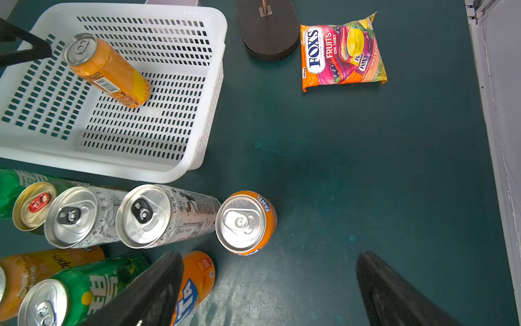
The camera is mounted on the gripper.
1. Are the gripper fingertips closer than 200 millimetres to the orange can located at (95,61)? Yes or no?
no
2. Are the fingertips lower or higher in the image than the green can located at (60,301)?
higher
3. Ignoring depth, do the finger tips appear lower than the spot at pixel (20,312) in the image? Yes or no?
no
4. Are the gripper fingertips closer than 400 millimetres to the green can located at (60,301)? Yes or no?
yes
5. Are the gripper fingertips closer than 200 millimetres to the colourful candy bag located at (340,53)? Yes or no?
no
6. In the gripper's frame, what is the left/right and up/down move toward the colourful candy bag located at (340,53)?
right: 139 millimetres and up: 101 millimetres
